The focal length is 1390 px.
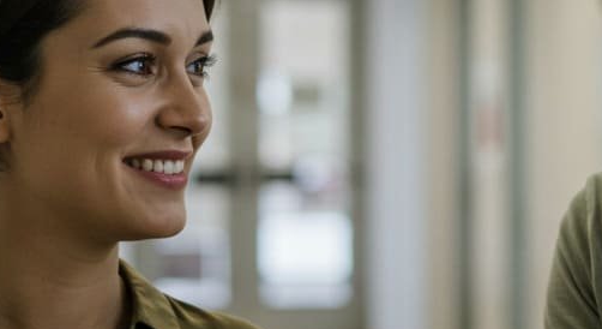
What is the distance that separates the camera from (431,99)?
904cm

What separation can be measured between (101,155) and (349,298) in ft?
30.5

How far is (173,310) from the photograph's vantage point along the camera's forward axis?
1.60 m

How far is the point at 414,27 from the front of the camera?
34.3 feet

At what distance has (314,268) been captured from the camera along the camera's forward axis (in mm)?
10661

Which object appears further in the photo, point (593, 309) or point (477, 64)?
point (477, 64)

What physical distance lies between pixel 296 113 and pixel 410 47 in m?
0.99

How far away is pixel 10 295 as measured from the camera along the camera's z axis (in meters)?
1.51

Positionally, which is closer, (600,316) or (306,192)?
(600,316)

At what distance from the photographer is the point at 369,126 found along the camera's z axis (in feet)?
34.5

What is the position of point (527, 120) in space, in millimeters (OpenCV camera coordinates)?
(994, -191, 6070)

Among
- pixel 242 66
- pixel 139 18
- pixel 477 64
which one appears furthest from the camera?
pixel 242 66

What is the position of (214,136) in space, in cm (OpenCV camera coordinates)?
(-63, -21, 1033)

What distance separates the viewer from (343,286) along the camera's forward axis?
10.7 meters

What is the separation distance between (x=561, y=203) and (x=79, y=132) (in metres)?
3.71

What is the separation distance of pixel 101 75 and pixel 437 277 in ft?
24.5

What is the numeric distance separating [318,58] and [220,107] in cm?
82

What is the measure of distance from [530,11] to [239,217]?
495 centimetres

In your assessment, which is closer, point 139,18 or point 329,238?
point 139,18

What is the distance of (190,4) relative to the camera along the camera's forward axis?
1544 millimetres

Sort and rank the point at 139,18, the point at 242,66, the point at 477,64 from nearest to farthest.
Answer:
the point at 139,18, the point at 477,64, the point at 242,66

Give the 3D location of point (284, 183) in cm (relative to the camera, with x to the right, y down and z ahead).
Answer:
(-12, 14, 1052)

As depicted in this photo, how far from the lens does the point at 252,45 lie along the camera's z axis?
10.4 metres
